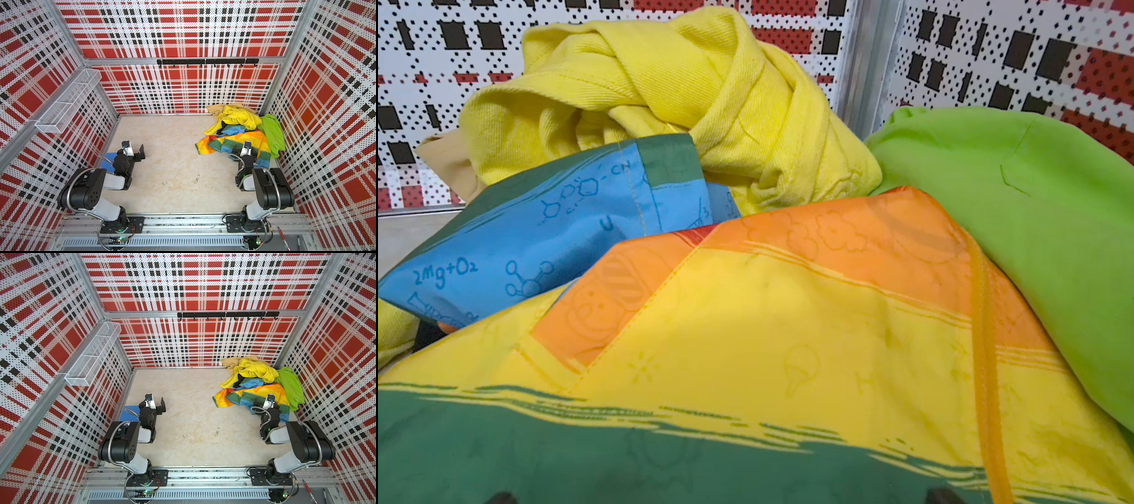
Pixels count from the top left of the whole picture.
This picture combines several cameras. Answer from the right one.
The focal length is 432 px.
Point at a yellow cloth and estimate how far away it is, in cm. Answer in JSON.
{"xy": [670, 91], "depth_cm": 22.9}
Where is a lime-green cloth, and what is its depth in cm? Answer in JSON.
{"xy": [1102, 245], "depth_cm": 18.0}
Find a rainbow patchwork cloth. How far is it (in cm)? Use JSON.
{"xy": [704, 364], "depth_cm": 13.9}
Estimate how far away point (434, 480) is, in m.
0.12
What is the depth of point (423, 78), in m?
0.40
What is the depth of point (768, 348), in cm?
14.3
